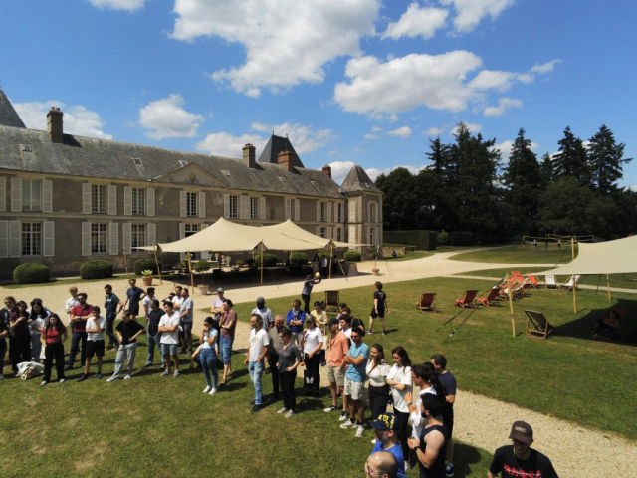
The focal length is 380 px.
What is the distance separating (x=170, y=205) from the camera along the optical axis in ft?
78.0

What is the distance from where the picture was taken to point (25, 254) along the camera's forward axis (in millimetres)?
18969

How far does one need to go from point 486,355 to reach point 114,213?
68.8 ft

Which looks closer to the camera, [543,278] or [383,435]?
[383,435]

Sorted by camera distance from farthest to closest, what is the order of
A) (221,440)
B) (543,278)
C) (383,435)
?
(543,278)
(221,440)
(383,435)

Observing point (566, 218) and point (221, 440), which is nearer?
point (221, 440)

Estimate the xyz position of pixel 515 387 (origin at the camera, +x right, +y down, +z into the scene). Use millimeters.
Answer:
(3001, 2272, 5738)

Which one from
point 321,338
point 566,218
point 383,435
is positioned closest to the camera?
point 383,435

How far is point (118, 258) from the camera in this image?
21.6 meters

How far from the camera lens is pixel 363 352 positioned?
14.7ft

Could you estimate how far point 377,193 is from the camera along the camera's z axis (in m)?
34.8

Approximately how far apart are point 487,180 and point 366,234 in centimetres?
2036

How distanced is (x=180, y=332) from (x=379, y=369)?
5051 mm

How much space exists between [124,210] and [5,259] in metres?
5.98

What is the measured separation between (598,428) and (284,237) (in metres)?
15.7

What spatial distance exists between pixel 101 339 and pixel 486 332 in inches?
319

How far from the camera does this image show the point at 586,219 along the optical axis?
35719mm

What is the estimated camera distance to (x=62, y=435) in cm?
456

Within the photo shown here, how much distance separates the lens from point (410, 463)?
3990 mm

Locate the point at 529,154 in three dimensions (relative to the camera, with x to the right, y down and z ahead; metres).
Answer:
(27.31, -10.91, 48.75)

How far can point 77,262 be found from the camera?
66.5 feet

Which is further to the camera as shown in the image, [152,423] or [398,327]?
[398,327]

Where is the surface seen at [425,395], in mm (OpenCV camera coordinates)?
(884, 1295, 3105)
